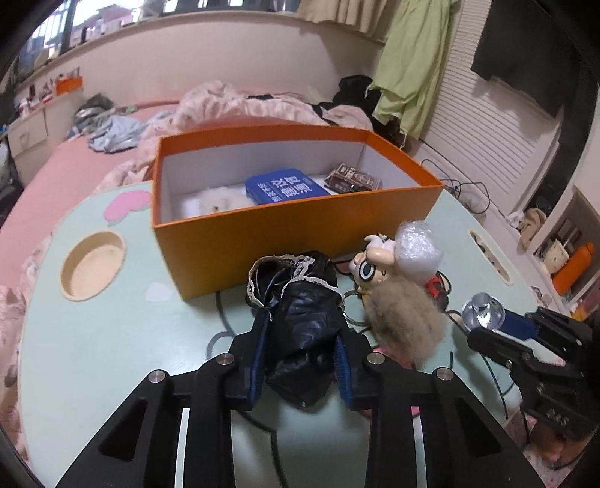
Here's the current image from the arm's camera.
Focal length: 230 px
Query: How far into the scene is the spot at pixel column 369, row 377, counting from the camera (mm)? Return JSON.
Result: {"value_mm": 71}
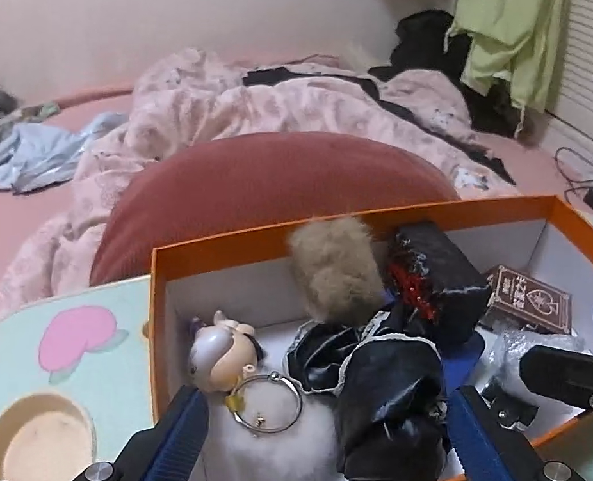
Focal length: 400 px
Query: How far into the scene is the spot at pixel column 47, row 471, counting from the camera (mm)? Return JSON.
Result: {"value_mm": 146}
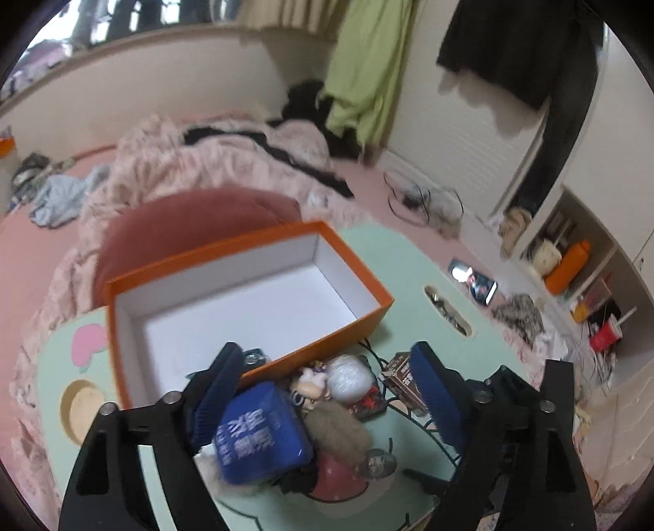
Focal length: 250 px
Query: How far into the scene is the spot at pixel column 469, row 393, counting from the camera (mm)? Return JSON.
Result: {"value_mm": 67}
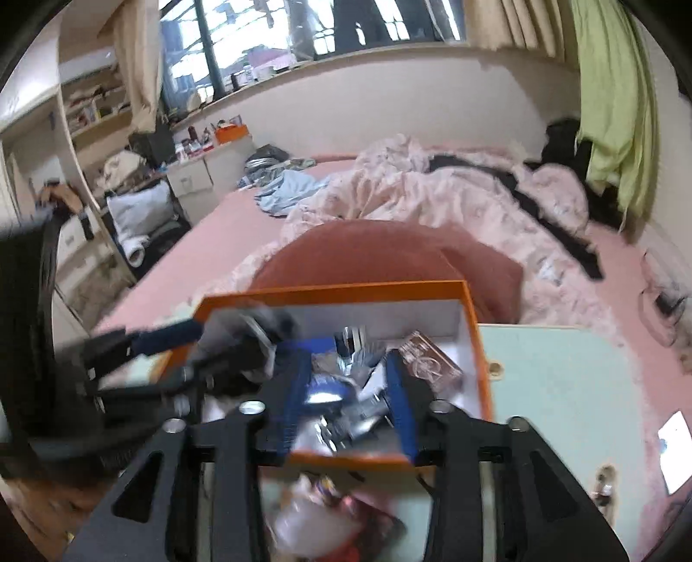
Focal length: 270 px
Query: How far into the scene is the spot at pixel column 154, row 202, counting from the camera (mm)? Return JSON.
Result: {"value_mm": 1214}
